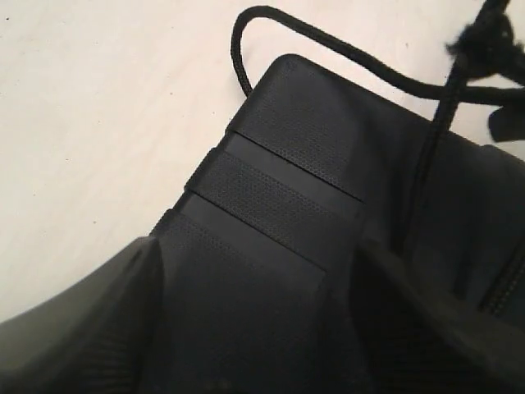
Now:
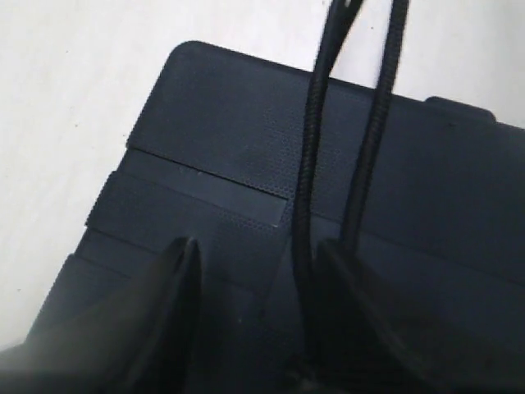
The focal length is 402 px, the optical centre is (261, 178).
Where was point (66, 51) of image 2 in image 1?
[173, 26]
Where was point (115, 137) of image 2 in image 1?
[204, 111]
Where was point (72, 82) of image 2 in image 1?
[174, 54]
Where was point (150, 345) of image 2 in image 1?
on the gripper
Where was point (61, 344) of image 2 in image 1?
on the gripper
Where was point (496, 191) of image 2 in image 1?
out of view
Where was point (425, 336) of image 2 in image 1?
on the gripper
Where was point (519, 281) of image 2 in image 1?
out of view
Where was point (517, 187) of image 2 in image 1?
out of view
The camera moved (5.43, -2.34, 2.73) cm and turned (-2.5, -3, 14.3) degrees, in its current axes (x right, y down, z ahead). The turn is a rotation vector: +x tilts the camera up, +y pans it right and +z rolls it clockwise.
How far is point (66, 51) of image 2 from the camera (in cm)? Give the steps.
Match in image 1: (173, 26)
Lens distortion: small
Without the rotation = (173, 26) rotated by (2.5, 3, -14.3) degrees = (156, 32)
Disparity in x = 156 - 66 = 90 px
Pixels from centre = 156 - 261 = -105 px
Depth = (focal length × move right - pixels from centre × move ahead) / disparity = (402 × 5.43 - (-105) × 2.73) / 90 = (2182.86 - (-286.65)) / 90 = 2469.51 / 90 = 27.4 cm
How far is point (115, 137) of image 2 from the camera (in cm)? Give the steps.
Match in image 1: (204, 111)
Lens distortion: small
Without the rotation = (204, 111) rotated by (2.5, 3, -14.3) degrees = (208, 107)
Disparity in x = 208 - 115 = 93 px
Pixels from centre = 208 - 261 = -53 px
Depth = (focal length × move right - pixels from centre × move ahead) / disparity = (402 × 5.43 - (-53) × 2.73) / 93 = (2182.86 - (-144.69)) / 93 = 2327.55 / 93 = 25.0 cm
